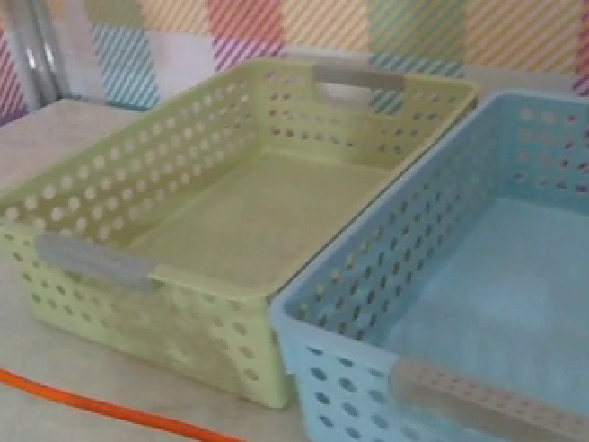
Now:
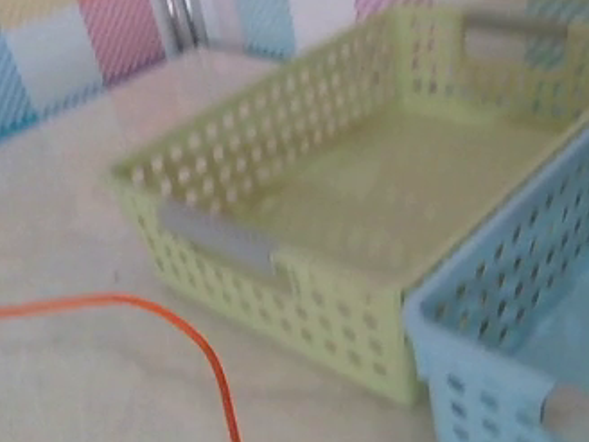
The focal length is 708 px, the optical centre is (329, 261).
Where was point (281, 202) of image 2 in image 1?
[152, 239]
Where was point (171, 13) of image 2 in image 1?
[33, 68]
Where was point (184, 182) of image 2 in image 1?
[57, 220]
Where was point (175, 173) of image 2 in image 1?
[48, 212]
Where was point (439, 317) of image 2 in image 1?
[301, 317]
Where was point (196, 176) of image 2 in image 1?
[69, 215]
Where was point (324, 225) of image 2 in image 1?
[194, 258]
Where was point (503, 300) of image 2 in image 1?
[358, 306]
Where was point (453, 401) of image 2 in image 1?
[317, 391]
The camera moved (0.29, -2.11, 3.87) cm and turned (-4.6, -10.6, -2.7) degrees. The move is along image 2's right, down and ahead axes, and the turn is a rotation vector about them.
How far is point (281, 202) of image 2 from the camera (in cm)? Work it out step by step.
Same point in image 1: (152, 239)
Lens distortion: small
With the camera's turn undone = (152, 239) rotated by (4.6, 10.6, 2.7) degrees = (288, 178)
Parallax in y = 178 − 202 = -24 px
Pixels from centre = 178 − 261 = -83 px
Depth = (focal length × move down − pixels from centre × move ahead) / parallax = (708 × (-2.11) − (-83) × 3.87) / (-24) = (-1493.88 − (-321.21)) / (-24) = -1172.67 / (-24) = 48.9 cm
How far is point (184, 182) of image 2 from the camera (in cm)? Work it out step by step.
Same point in image 1: (57, 220)
Lens distortion: small
With the camera's turn undone = (57, 220) rotated by (4.6, 10.6, 2.7) degrees = (201, 157)
Parallax in y = 157 − 182 = -25 px
Pixels from centre = 157 − 261 = -104 px
Depth = (focal length × move down − pixels from centre × move ahead) / parallax = (708 × (-2.11) − (-104) × 3.87) / (-25) = (-1493.88 − (-402.48)) / (-25) = -1091.4 / (-25) = 43.7 cm
